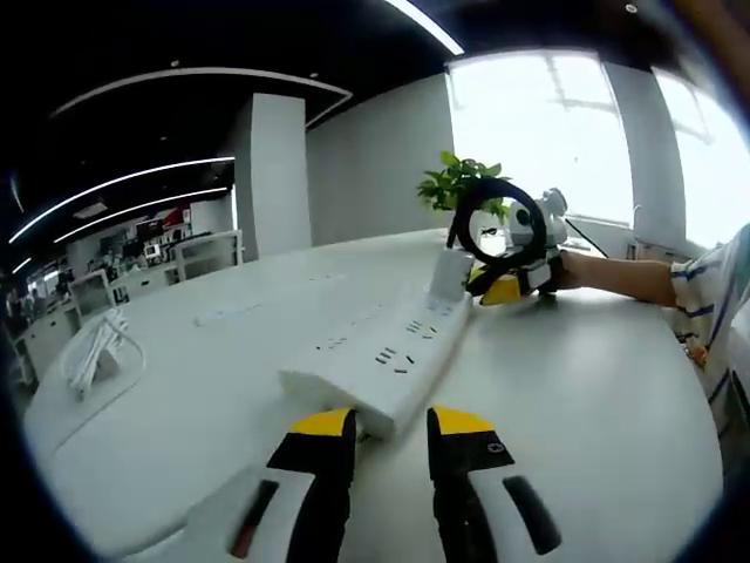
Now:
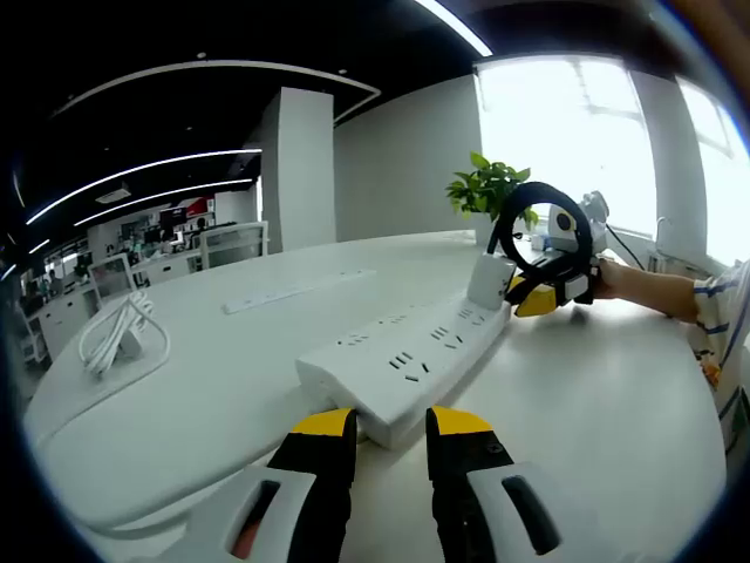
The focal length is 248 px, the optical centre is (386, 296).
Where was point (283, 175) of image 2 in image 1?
[256, 182]
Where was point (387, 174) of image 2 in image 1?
[360, 176]
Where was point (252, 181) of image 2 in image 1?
[227, 189]
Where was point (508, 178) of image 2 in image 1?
[478, 175]
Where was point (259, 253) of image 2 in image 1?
[234, 263]
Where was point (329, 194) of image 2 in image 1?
[303, 199]
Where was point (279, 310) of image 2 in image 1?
[252, 317]
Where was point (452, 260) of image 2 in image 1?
[424, 259]
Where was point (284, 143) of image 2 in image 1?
[256, 150]
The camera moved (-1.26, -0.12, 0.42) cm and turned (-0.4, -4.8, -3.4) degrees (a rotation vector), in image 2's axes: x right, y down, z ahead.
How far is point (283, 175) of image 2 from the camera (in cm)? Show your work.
Same point in image 1: (256, 182)
Lens distortion: too large to triangulate
Depth by eye ≈ 228.1 cm
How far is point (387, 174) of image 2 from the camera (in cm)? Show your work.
Same point in image 1: (360, 176)
Lens distortion: too large to triangulate
Depth by eye ≈ 284.4 cm
